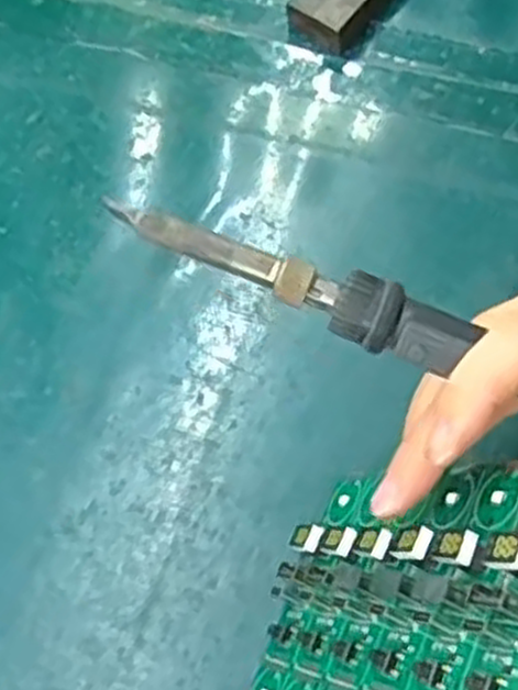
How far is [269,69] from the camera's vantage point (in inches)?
15.88

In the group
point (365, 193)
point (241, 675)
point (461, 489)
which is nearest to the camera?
point (461, 489)

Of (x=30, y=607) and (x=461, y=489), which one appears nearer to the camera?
(x=461, y=489)

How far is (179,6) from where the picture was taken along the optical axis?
0.424 metres

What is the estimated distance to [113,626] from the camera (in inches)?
12.34

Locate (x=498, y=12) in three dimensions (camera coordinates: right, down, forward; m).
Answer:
(0.115, -0.159, 0.405)

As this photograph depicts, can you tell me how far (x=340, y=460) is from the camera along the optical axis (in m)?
0.326

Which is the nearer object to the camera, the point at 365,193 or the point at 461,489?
the point at 461,489

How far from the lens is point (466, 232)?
35.5cm

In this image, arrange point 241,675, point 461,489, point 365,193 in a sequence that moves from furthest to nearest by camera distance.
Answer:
1. point 365,193
2. point 241,675
3. point 461,489

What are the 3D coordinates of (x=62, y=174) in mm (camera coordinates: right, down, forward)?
(-81, -73, 390)

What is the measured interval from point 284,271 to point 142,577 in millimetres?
143

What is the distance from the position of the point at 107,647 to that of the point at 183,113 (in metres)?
0.224

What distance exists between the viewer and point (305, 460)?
33.0cm

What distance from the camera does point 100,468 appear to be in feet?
1.110

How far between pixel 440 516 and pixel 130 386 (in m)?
0.145

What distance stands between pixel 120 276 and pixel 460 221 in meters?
0.141

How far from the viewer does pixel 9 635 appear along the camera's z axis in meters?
0.315

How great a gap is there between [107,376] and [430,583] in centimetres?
17.3

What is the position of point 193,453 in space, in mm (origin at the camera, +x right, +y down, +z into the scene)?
(-23, 40, 337)

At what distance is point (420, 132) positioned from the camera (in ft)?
1.252

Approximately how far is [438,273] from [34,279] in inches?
6.42

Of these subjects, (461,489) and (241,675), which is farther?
(241,675)
